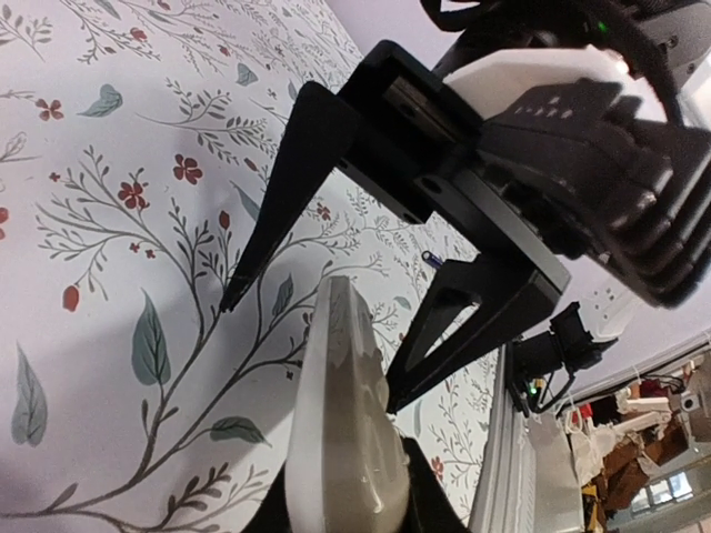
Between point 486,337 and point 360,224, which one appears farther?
point 360,224

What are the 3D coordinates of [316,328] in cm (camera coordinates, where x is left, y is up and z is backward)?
(1.0, -1.9, -10.6)

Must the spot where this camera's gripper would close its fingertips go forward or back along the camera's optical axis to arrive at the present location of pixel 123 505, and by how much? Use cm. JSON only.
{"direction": "back", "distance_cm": 1.7}

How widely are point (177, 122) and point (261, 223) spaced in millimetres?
95

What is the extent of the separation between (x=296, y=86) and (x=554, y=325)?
1.501ft

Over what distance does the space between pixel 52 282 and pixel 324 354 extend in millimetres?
84

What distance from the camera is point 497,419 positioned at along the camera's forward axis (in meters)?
0.357

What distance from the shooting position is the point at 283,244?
19.5 cm

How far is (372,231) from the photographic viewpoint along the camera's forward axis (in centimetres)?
29.6

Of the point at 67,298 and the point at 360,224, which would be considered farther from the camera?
the point at 360,224

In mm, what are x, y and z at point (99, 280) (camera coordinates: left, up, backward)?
(81, -6, -103)

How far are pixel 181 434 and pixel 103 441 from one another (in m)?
0.027

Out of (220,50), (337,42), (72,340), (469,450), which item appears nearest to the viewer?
(72,340)

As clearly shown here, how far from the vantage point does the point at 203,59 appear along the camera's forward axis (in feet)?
0.667

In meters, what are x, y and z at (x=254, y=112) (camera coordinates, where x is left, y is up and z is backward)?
(0.063, 0.096, -0.227)

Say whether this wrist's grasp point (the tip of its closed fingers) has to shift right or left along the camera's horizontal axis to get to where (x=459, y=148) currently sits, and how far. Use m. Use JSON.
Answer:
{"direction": "right", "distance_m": 0.034}

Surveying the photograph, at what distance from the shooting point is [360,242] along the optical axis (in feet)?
0.888

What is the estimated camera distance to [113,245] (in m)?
0.112

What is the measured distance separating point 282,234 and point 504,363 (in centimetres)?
45.1

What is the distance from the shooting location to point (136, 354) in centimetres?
10.3

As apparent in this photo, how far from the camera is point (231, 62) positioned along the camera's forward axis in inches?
9.09

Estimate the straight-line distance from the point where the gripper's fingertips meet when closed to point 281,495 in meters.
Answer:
0.034

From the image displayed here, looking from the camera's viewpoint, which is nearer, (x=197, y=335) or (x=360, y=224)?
(x=197, y=335)

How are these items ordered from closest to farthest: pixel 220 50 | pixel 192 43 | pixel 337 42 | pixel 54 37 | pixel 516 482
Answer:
pixel 54 37 < pixel 192 43 < pixel 220 50 < pixel 516 482 < pixel 337 42

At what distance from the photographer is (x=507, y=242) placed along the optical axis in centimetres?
12.4

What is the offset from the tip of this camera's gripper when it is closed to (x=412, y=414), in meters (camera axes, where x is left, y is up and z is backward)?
(-0.038, -0.044, -0.129)

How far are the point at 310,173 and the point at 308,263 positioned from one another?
101mm
